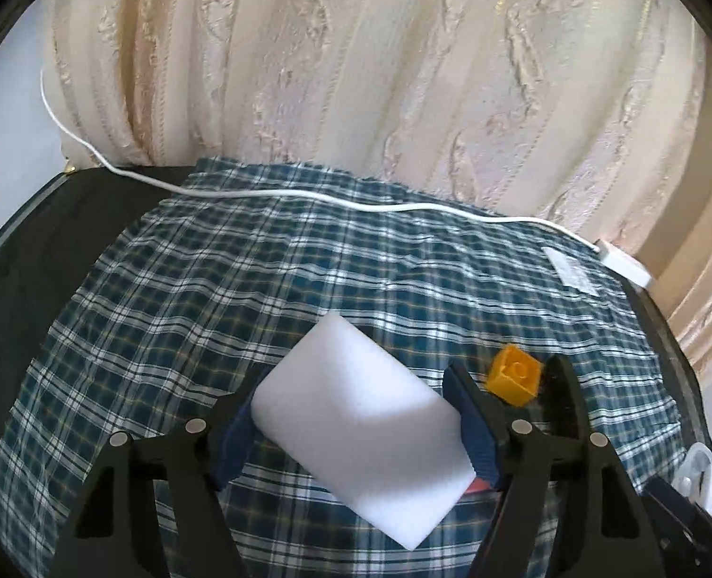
[request] Answer this for the image: the point at (365,372) closer to the camera than the point at (160,442)?
[reply] Nope
[request] Answer this for the image: the point at (346,141) closer to the camera than the point at (386,84)?
[reply] Nope
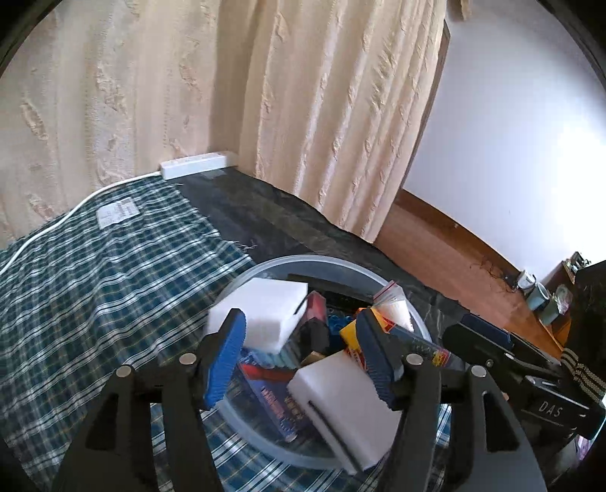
[request] Answer this for the image: the point at (467,168) closer to the camera than the point at (200,382)?
[reply] Nope
[request] Answer this for the image: the point at (236,175) closer to the camera than the point at (470,224)?
[reply] Yep
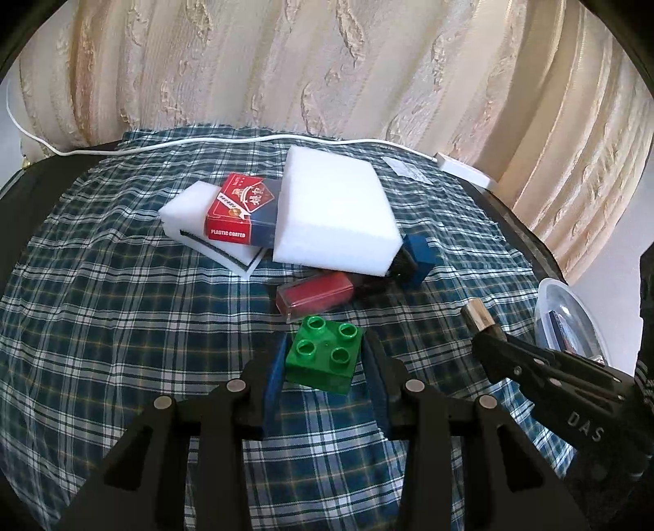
[request] Answer this for the image: the point at (185,249) closer to the camera than the point at (248,463)?
[reply] Nope
[request] Answer this for the image: the point at (170,328) closer to the camera than the point at (281,129)?
[reply] Yep
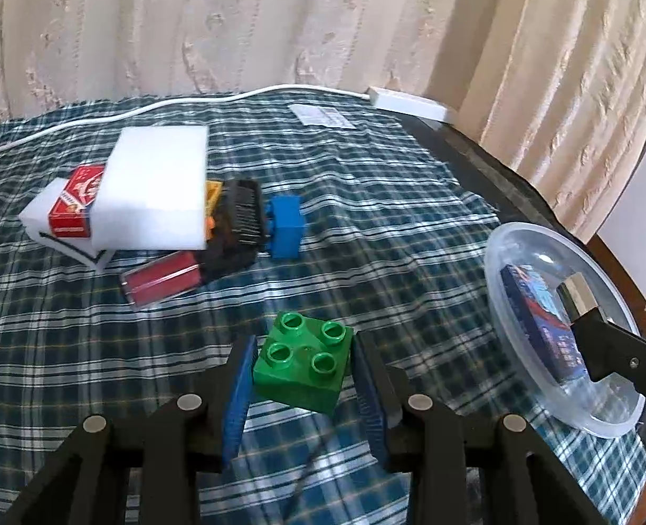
[request] Answer this for the image: the point at (87,19) closer to the camera than the point at (377,51)?
[reply] Yep
[request] Answer this for the image: the point at (225,385) closer to the camera than the point at (215,498)?
[reply] Yep
